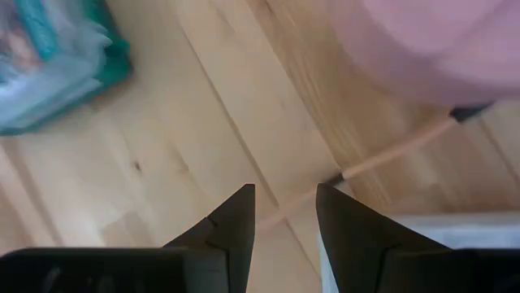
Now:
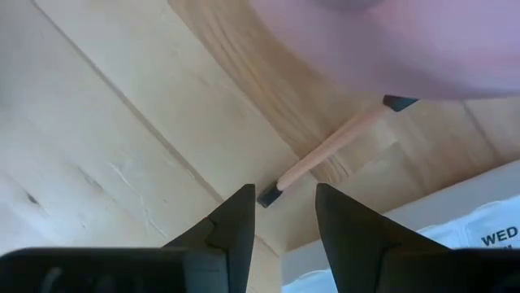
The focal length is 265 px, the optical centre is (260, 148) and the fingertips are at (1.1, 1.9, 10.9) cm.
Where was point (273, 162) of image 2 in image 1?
[317, 166]
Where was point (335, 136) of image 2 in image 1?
[376, 157]
